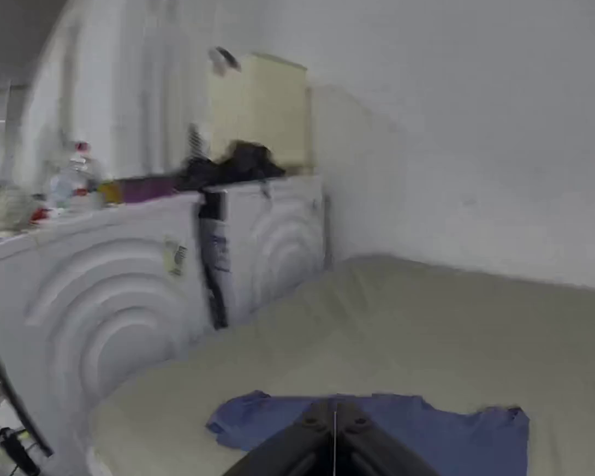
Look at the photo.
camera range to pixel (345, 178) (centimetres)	138
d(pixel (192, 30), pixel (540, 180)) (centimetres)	198
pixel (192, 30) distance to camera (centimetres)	158
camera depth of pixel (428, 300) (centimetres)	81
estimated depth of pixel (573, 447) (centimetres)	25
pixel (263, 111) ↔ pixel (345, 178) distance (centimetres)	49
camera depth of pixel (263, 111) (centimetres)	111
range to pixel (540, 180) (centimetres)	89
